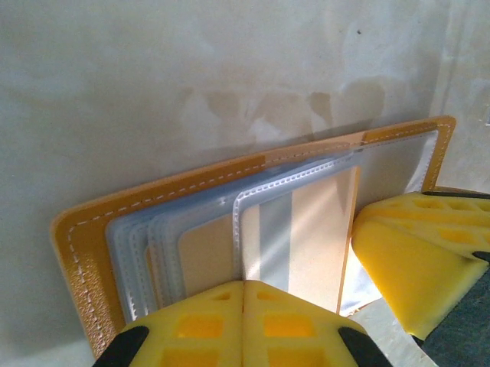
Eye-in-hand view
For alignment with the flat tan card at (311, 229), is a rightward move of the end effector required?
yes
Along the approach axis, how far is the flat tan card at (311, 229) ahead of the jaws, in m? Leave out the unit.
0.018
